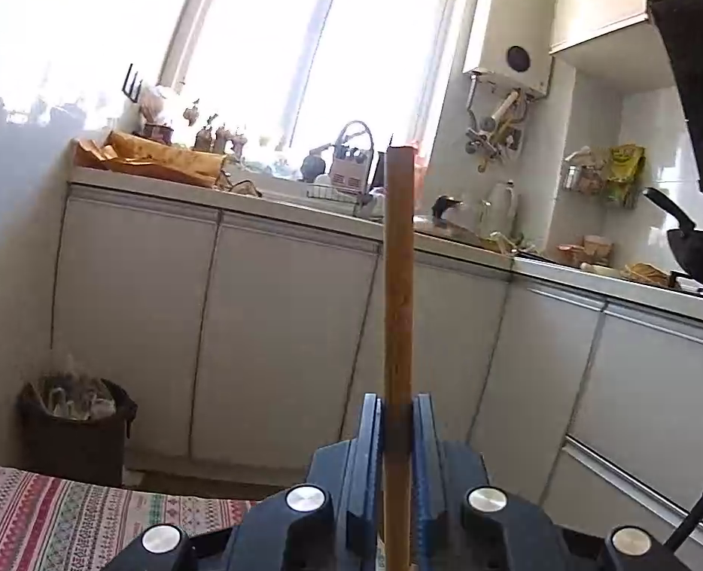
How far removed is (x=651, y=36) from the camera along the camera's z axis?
103.4 cm

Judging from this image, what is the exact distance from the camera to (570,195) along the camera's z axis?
1507 mm

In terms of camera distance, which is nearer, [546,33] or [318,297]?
[318,297]

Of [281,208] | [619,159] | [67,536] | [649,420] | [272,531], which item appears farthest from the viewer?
[619,159]

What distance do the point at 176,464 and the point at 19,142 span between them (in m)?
0.863

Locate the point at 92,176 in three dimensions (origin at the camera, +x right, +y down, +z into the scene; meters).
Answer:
(-0.605, -0.252, 0.938)

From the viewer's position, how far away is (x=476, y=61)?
155.2 centimetres

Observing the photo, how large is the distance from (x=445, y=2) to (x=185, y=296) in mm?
1636

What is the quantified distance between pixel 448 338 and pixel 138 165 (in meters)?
0.908

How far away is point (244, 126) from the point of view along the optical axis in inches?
62.99

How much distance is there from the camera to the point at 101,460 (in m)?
0.834

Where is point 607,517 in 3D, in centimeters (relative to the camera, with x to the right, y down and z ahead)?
(50.5, 47.3, 74.8)

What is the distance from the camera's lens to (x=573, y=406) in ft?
3.046

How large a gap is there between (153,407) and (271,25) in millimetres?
1449

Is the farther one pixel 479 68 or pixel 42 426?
pixel 479 68

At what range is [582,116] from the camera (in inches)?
58.76

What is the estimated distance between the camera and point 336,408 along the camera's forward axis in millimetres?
1191
